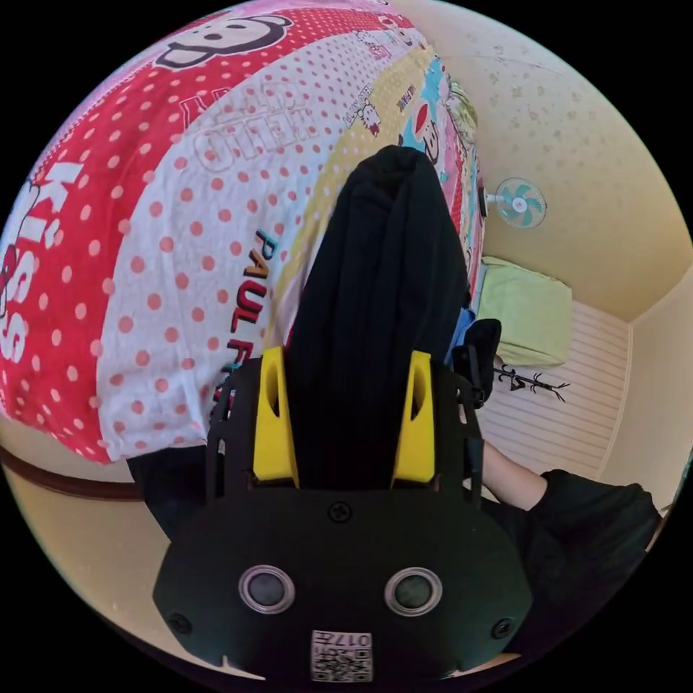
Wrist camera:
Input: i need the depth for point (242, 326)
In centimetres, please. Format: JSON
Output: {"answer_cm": 10.6}
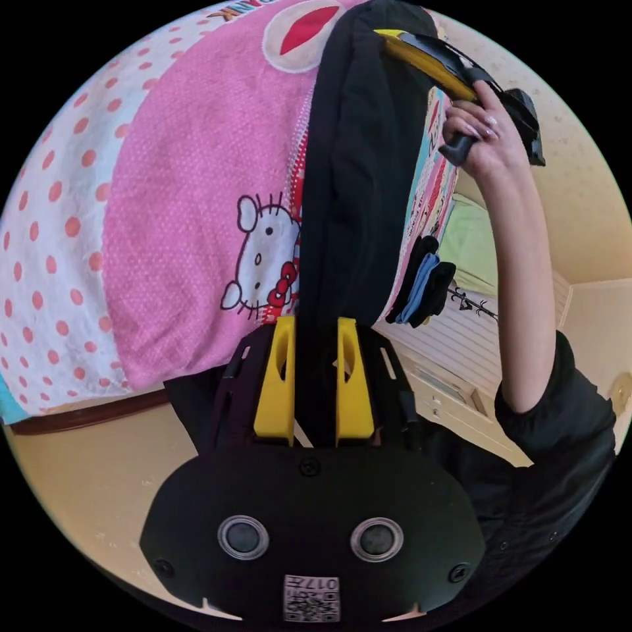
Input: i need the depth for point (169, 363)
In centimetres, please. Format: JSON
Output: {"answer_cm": 9.9}
